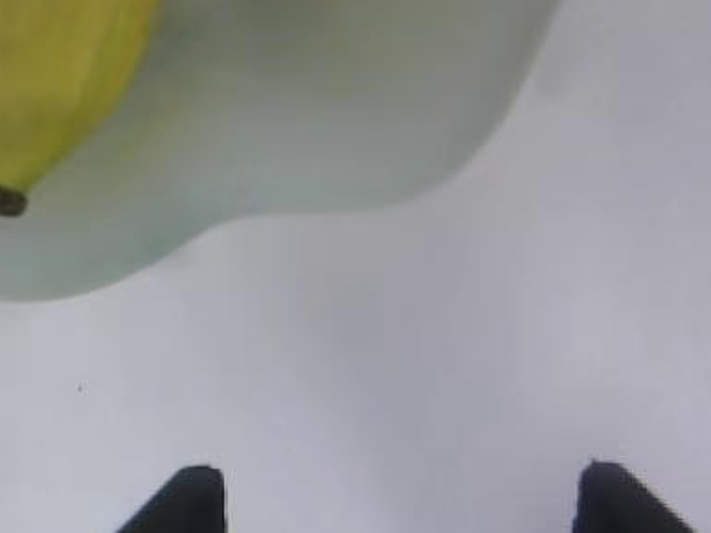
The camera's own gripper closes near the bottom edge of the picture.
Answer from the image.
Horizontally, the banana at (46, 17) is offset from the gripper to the left.
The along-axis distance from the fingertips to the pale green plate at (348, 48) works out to 0.107m.
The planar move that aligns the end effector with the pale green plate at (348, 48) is 0.011m to the left and 0.051m up.
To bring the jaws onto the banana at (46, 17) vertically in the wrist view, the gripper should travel 0.062m up.
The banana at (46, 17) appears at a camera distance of 0.144m.
